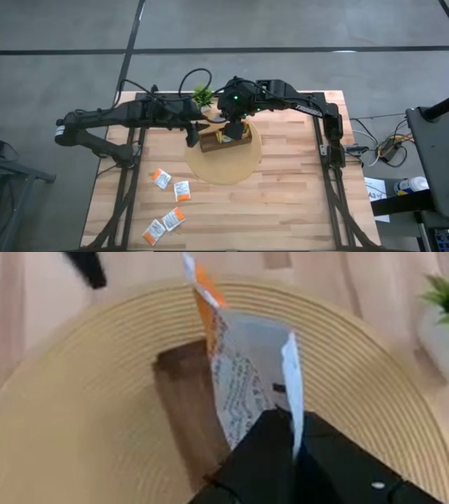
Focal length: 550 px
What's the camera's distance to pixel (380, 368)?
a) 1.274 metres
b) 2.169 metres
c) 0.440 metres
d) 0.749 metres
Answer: c) 0.440 metres
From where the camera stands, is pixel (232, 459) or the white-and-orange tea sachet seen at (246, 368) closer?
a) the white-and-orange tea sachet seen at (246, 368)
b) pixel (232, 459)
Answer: b) pixel (232, 459)
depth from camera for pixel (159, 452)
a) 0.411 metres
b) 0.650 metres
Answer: a) 0.411 metres
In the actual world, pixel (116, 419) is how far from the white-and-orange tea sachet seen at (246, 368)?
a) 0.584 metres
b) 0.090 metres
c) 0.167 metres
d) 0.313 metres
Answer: d) 0.313 metres
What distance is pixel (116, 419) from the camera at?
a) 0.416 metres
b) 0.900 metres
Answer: a) 0.416 metres
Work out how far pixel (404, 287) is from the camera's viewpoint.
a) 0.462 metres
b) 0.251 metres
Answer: a) 0.462 metres
